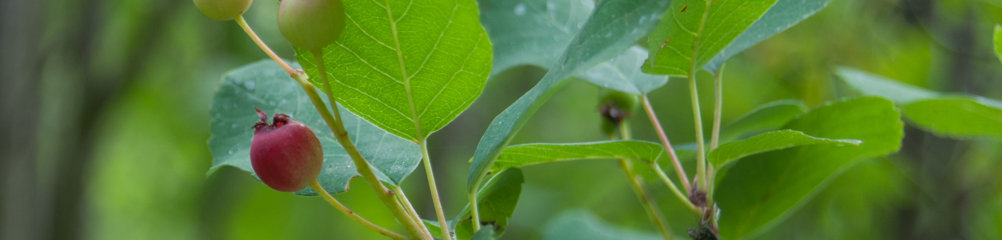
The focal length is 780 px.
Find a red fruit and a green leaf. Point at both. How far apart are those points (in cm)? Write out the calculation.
Red fruit: pixel (284, 153), depth ≈ 9.2 cm
Green leaf: pixel (298, 108), depth ≈ 12.7 cm
Gap across the image ≈ 0.9 cm
Depth gap = 12.7 - 9.2 = 3.5 cm
Straight-line distance = sqrt(gap across the image^2 + depth gap^2) = sqrt(0.9^2 + 3.5^2) = 3.6 cm
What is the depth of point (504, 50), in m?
0.144
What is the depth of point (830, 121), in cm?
13.2
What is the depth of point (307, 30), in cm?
8.4
